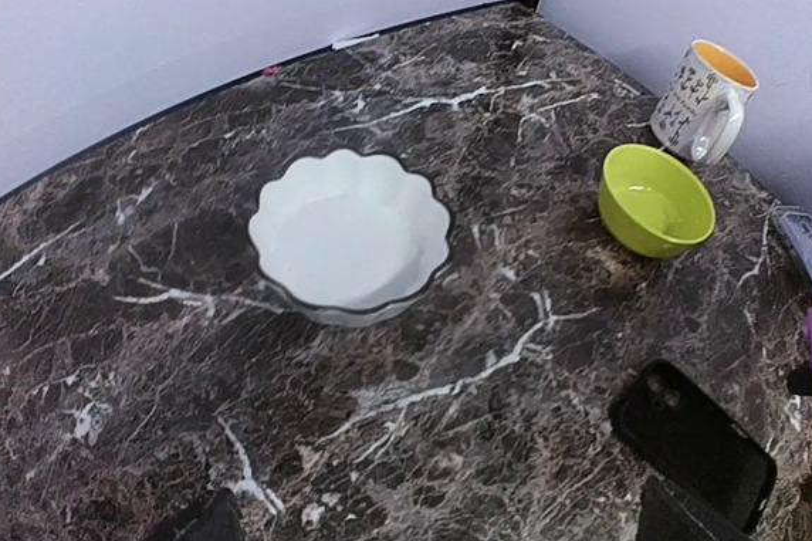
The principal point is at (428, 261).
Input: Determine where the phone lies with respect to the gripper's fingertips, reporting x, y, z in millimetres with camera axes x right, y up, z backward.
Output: (170, -60, -226)
